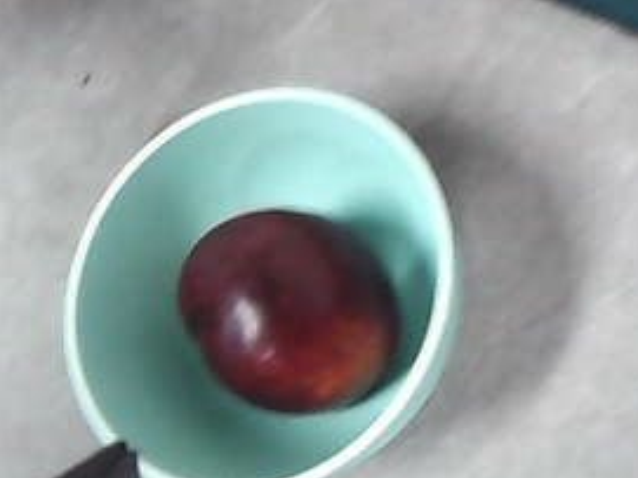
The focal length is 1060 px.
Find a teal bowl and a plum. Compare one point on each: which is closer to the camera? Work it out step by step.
Teal bowl: at (278, 149), depth ≈ 31.6 cm
Plum: at (283, 293), depth ≈ 28.6 cm
Compare the depths: 28.6 < 31.6
Closer to the camera: plum
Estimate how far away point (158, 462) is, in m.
0.268
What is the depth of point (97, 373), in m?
0.284
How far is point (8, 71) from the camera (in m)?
0.428
